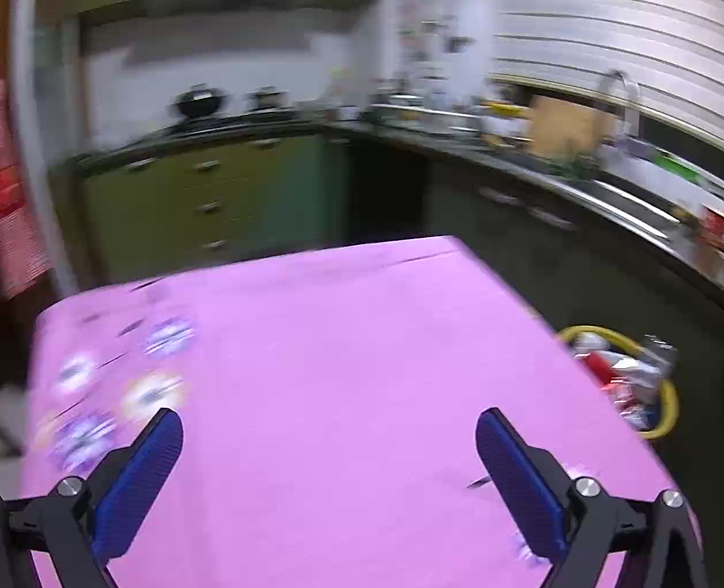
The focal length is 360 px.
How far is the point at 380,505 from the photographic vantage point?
0.717 ft

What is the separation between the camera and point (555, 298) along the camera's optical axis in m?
0.84

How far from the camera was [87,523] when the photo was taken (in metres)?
0.05

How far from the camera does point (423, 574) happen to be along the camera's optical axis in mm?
174

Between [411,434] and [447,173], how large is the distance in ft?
3.24

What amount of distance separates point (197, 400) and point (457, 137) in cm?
147.9

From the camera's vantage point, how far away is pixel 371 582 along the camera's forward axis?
168mm

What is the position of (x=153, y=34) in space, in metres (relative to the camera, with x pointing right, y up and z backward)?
(-1.163, 1.566, -1.397)

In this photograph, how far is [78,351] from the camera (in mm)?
313

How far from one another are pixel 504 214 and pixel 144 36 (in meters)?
2.14

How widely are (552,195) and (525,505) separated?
2.887 ft

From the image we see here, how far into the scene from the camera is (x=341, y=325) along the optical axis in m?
0.39

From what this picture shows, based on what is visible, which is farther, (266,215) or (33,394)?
(266,215)

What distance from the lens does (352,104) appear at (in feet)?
7.27

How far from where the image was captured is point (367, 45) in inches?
74.43

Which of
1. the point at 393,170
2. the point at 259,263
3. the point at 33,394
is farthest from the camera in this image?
the point at 393,170

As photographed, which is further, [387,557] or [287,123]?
[287,123]

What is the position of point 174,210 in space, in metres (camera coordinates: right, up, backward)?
(-0.927, 0.434, -1.567)

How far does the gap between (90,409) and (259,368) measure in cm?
18.1

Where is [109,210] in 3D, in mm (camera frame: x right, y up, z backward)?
(-1209, 430, -1373)

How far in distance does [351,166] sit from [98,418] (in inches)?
61.10

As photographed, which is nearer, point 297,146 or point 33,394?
point 33,394

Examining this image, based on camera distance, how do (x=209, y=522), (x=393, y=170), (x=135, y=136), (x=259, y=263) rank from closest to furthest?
(x=209, y=522) < (x=259, y=263) < (x=393, y=170) < (x=135, y=136)
